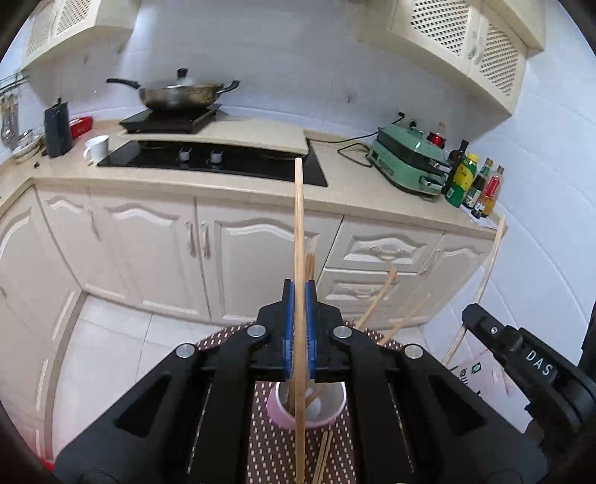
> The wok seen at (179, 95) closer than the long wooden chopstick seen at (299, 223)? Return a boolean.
false
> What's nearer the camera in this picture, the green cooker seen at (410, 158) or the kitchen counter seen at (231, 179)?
the kitchen counter
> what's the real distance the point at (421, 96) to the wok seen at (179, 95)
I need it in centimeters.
106.1 cm
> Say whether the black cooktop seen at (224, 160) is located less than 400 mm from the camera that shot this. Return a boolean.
false
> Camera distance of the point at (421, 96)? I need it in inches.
34.9 in
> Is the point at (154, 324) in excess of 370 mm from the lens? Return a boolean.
true
